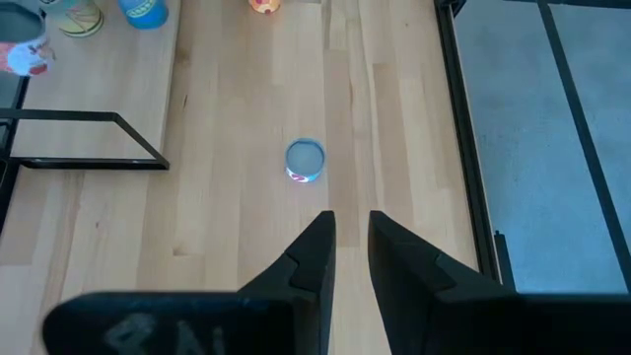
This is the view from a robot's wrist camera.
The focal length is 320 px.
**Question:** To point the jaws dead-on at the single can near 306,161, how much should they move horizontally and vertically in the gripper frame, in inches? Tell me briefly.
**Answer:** It's 1.0in left and 4.0in down in the gripper's frame.

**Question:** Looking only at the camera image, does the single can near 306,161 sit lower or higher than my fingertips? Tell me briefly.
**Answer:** The single can near 306,161 is higher in the camera image.

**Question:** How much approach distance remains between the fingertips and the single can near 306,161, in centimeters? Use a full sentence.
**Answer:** The forward offset of the single can near 306,161 from the gripper's fingertips along the tool axis is 39.1cm.

